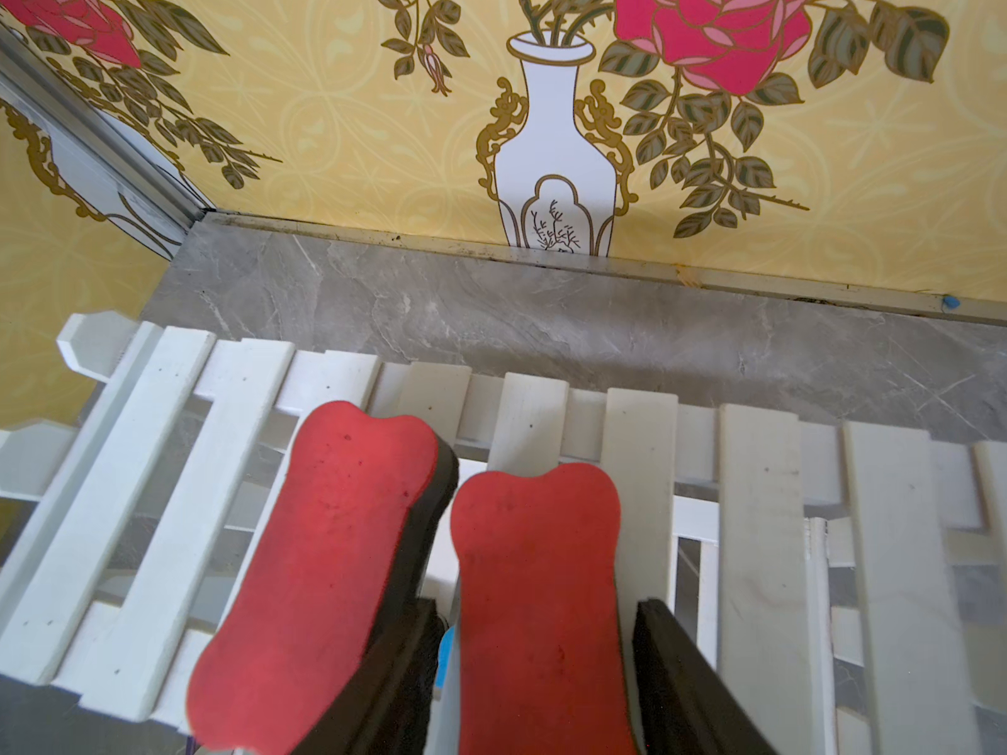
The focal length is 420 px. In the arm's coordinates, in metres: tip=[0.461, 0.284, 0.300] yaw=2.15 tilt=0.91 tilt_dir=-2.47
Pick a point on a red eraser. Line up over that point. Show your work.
Red eraser: pixel (534, 542)
Going straight down, the gripper lands at: (529, 622)
Error right in the image ≈ 0.002 m
Error up in the image ≈ 0.014 m
Image right, in the arm's axes = (cos(yaw), sin(yaw)) = (cos(2.15), sin(2.15)) = (-0.547, 0.837)
Image up, in the arm's axes = (-sin(yaw), cos(yaw)) = (-0.837, -0.547)
Move = error right · image right + error up · image up = 0.002 · (-0.547, 0.837) + 0.014 · (-0.837, -0.547) = (-0.013, -0.006) m
Goal = tip + move = (0.461, 0.284) + (-0.013, -0.006) = (0.448, 0.278) m
Length of the move = √((-0.013)² + (-0.006)²) = 0.014 m
Lined up to begin with (within 0.02 m)? 0.014 < 0.02, so yes
